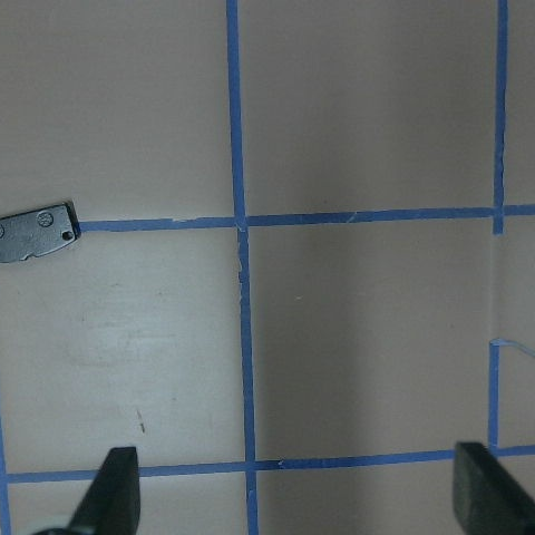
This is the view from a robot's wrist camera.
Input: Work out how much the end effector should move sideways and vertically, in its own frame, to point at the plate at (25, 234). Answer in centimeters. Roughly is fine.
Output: 22 to the left / 5 up
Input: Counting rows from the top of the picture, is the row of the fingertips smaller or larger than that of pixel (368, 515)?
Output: smaller
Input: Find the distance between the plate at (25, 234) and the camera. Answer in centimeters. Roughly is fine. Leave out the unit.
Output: 46
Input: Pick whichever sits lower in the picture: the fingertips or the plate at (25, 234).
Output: the fingertips
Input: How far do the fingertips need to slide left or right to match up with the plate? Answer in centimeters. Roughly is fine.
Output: 22 to the left
